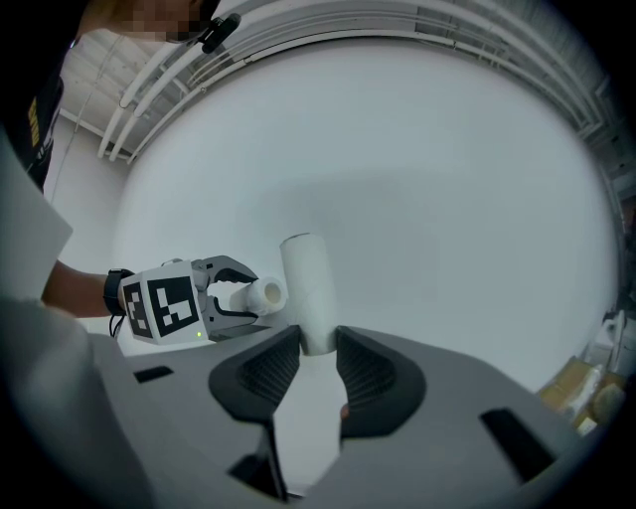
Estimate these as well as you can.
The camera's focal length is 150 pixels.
Input: Based on this photo, what's the distance between the tube at pixel (307, 283) and point (411, 160)?
Output: about 37.1 cm
Input: Let me check the distance from point (347, 158) to point (376, 135).
Output: about 10.7 cm
Input: i need the depth for point (322, 149)
Output: about 32.9 cm
Input: Which is further off, point (347, 158) or point (270, 341)?
Output: point (347, 158)
